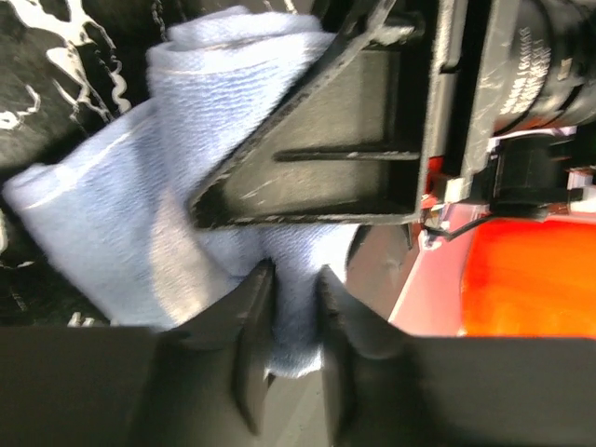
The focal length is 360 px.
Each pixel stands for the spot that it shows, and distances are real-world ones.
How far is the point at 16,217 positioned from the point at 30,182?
1.4 centimetres

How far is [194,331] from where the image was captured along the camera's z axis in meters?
0.077

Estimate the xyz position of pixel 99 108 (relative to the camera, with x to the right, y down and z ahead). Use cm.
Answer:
(-7.0, -4.1, 12.6)

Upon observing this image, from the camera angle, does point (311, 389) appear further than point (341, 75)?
Yes

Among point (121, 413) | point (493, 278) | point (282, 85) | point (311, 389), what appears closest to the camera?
point (121, 413)

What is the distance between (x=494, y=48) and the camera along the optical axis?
11.2 cm

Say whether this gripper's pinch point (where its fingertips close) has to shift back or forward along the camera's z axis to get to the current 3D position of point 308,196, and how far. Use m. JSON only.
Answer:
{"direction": "back", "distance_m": 0.020}

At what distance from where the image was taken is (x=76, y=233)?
11.5 cm

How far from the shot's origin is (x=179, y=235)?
0.132 m

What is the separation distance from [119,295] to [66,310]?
18 mm

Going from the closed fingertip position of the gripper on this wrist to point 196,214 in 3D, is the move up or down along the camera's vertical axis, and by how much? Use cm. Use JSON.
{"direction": "up", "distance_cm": 2.3}

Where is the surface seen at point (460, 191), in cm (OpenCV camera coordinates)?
(5.8, -1.3, 13.0)

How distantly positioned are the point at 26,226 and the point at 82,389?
105 mm

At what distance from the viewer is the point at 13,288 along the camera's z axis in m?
0.112

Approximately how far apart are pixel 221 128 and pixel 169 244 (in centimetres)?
4.7

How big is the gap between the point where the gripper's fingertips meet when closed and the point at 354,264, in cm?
16.5

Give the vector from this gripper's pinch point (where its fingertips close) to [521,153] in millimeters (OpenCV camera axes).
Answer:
(204, -87, 178)

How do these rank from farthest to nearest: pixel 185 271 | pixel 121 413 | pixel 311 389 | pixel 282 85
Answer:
pixel 311 389, pixel 185 271, pixel 282 85, pixel 121 413

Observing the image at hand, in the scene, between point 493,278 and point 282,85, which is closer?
point 282,85

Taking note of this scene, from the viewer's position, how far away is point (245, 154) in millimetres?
116

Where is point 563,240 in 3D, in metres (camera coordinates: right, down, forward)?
(0.446, 0.023, 0.605)

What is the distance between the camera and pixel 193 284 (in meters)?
0.141

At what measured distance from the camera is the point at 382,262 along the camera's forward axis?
0.353m

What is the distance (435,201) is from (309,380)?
0.603 feet

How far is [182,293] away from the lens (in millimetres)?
140

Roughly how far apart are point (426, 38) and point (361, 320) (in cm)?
8.5

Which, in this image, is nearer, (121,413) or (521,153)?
(121,413)
